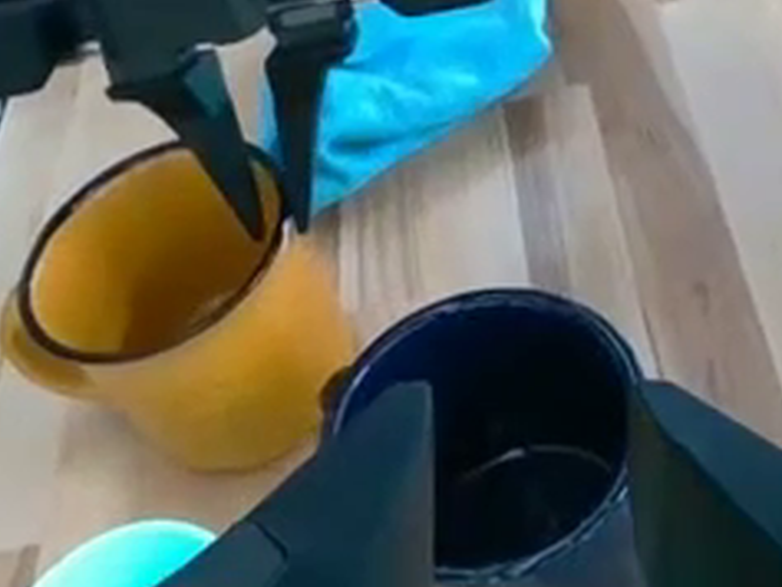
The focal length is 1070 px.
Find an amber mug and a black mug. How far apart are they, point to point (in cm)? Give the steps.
Amber mug: at (212, 341), depth ~ 38.3 cm
Black mug: at (522, 357), depth ~ 36.3 cm
Gap in the image plane ~ 10.9 cm
Depth gap = 38.3 - 36.3 = 2.0 cm
Total distance = sqrt(gap in the image plane**2 + depth gap**2) = sqrt(10.9**2 + 2.0**2) = 11.1 cm
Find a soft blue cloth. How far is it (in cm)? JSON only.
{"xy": [433, 64], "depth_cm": 54.0}
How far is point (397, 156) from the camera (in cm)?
52.7
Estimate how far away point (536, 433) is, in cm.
38.8
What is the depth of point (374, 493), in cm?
7.7
